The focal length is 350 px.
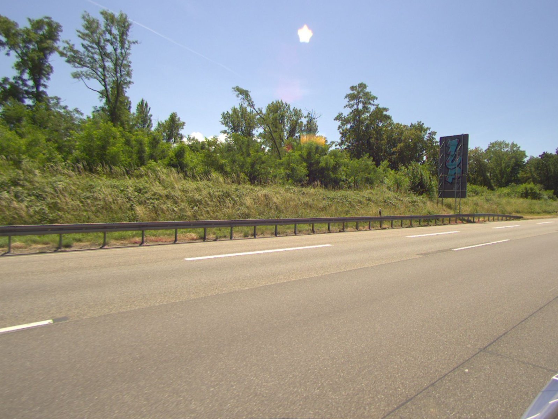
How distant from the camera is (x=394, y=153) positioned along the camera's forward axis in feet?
220

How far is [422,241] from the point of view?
46.8ft

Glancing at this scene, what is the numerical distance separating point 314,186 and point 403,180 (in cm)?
1416

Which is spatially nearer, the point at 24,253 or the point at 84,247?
the point at 24,253

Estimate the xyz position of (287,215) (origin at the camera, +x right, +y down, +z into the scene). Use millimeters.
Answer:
(521, 327, 20447)

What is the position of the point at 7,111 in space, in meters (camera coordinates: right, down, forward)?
(-21.65, -7.52, 27.98)

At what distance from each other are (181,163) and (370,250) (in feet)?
62.6

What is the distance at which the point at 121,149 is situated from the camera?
2567cm

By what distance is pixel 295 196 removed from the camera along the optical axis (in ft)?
74.8

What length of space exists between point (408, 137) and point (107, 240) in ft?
201

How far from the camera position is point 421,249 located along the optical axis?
11.8 meters

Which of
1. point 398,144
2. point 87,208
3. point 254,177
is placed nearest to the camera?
point 87,208

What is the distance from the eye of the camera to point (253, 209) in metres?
19.2

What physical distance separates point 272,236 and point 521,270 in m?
10.2

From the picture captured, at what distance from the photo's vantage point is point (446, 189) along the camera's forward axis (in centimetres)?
3683

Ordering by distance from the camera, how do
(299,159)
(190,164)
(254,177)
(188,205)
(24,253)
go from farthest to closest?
(299,159), (254,177), (190,164), (188,205), (24,253)

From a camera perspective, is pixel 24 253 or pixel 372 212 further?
pixel 372 212

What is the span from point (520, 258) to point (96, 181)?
55.2 ft

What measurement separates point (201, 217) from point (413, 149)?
5704 centimetres

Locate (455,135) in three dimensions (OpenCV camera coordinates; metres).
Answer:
(18.60, -7.50, 36.05)

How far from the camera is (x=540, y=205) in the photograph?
178 feet

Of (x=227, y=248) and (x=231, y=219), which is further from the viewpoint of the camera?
(x=231, y=219)

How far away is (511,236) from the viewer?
16.6 m
